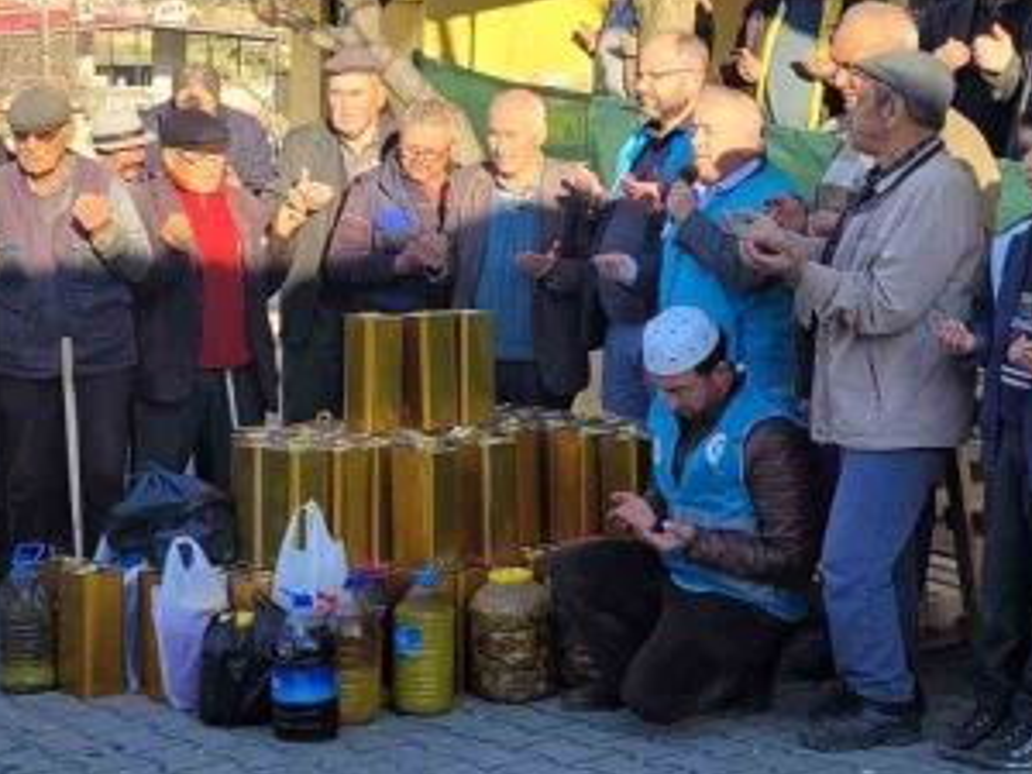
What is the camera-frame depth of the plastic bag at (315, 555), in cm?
564.1
